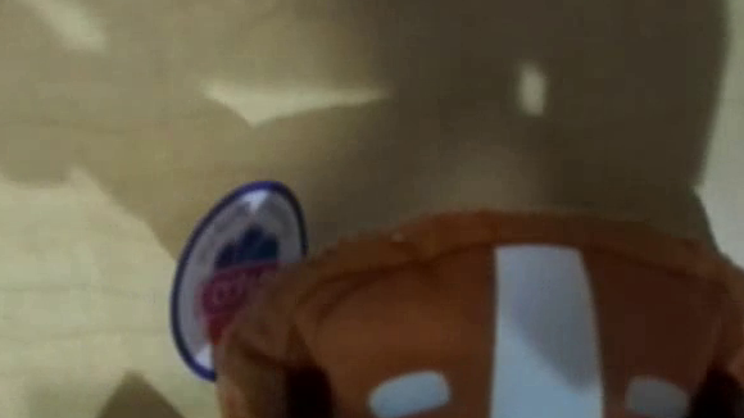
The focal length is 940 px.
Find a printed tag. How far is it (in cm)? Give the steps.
Location: (249, 240)
Opposite edges: (176, 342), (288, 189)
Size in pixels = √((288 − 176)² + (342 − 189)²) = 190 px
Physical size ≈ 3.6 cm
Depth = focal length × physical size / size in pixels = 940 × 3.6 / 190 = 17.8 cm
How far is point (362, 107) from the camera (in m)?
0.173
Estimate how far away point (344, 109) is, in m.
0.173
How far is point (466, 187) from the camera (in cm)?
18.0
